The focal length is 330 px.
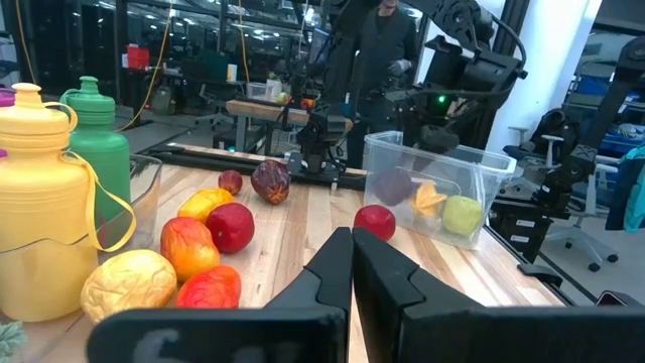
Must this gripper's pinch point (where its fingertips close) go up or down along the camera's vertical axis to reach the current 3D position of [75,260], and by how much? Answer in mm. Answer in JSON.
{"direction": "down", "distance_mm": 48}

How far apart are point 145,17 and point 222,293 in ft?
16.643

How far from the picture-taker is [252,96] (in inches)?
91.01

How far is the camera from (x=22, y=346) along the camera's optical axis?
0.864 ft

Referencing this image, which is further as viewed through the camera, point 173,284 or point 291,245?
point 291,245

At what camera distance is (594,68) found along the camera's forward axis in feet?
11.544

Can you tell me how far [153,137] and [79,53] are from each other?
5.709 ft

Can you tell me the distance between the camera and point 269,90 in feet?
7.677

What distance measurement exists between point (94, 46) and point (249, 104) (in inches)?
142.15

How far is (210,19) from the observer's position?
4.253 meters

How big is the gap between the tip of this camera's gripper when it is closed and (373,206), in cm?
43.3

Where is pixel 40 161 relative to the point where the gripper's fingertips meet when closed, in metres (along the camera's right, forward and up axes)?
(-0.240, 0.152, 0.038)

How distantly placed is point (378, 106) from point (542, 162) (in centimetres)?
254.7

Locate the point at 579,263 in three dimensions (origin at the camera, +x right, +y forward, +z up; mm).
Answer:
(1938, 2451, -597)

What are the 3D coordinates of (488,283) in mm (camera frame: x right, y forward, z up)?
(237, 470, -143)

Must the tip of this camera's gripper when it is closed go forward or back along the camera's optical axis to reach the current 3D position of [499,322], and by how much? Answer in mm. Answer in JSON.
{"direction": "back", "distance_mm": 75}

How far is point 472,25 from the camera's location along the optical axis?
47.5cm

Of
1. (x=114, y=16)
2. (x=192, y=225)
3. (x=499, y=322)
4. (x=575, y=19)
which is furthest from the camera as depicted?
(x=114, y=16)

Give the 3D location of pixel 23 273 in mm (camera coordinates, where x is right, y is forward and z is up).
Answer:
(-248, 266, -73)

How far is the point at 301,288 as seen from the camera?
65 mm

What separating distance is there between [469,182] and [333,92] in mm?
335

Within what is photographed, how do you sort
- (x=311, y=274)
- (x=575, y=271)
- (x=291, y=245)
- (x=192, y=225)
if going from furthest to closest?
(x=575, y=271) > (x=291, y=245) > (x=192, y=225) > (x=311, y=274)

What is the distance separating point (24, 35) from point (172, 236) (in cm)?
544.7

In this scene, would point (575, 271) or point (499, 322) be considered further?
point (575, 271)

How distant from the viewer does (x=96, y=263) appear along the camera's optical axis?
0.307 meters

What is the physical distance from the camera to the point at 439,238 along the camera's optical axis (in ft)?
1.907

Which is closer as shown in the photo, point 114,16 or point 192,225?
point 192,225
